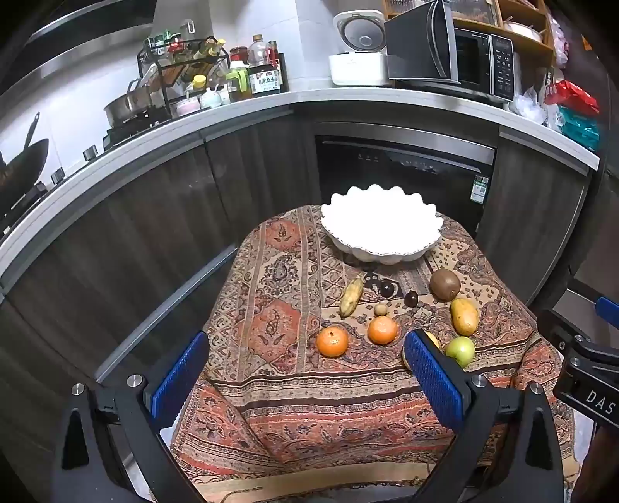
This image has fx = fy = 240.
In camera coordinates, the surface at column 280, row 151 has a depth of 722 millimetres.
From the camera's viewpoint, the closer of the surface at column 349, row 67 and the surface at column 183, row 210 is the surface at column 183, row 210.
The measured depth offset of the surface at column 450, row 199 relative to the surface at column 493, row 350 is 324 millimetres.
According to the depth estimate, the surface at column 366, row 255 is 444 millimetres from the camera.
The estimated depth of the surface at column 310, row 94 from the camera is 625 millimetres.
